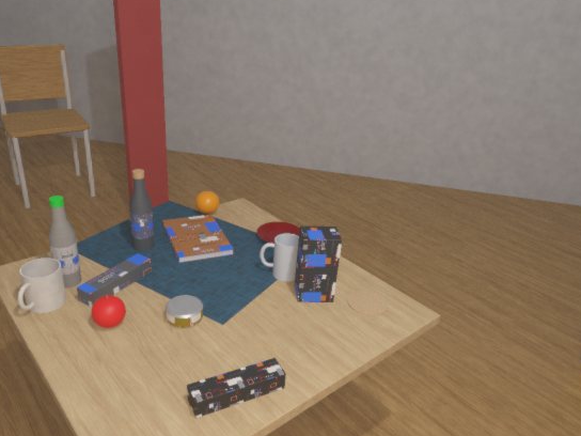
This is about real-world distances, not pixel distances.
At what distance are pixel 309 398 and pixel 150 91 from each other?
205.0 cm

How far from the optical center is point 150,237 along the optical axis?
54.43 inches

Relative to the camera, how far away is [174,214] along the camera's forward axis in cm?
160.6

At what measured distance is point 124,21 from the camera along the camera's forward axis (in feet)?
7.714

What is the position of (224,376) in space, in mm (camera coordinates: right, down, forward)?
(-125, 302, 938)

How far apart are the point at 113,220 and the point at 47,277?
5.910ft

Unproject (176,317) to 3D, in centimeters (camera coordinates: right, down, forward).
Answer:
(-25.4, 22.3, 109.6)

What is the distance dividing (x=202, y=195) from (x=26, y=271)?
602 mm

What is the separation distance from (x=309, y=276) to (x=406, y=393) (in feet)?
2.893

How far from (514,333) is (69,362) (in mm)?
1866

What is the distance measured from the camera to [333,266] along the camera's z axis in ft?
3.928

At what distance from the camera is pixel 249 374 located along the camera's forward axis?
94.8cm

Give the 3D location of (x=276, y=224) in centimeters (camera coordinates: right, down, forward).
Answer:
(-4.6, 2.2, 156.3)

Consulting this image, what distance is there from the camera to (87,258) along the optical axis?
1.337 metres

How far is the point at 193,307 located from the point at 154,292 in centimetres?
15.5

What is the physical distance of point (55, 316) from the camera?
1.111 m

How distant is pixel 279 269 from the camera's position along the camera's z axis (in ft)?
4.268

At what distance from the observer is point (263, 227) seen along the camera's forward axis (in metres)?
1.540
